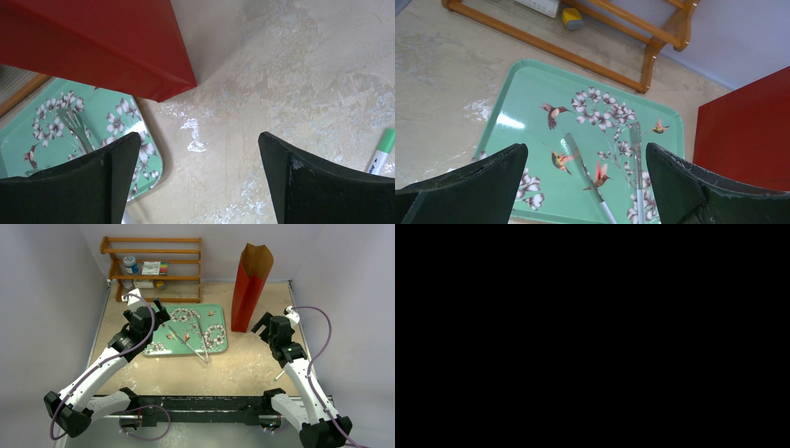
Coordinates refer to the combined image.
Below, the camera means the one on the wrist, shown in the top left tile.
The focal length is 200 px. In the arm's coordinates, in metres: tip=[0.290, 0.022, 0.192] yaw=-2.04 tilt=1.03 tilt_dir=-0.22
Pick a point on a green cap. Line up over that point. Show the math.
Green cap: pixel (384, 149)
Where the gripper would land: (244, 133)
Offset right in the picture ≈ 0.174 m
Offset up in the picture ≈ -0.020 m
Picture right, in the arm's axes = (cos(yaw), sin(yaw)) = (cos(-2.04), sin(-2.04)) = (-0.452, -0.892)
Picture up, in the arm's axes = (-sin(yaw), cos(yaw)) = (0.892, -0.452)
Move = offset right × picture right + offset up × picture up = 0.174 × (-0.452, -0.892) + (-0.020) × (0.892, -0.452) = (-0.096, -0.146) m
Goal = tip + move = (0.290, 0.022) + (-0.096, -0.146) = (0.194, -0.124) m
Distance to move = √((-0.096)² + (-0.146)²) = 0.175 m
Lined up before moving (within 0.02 m)? 0.175 ≥ 0.02, so no
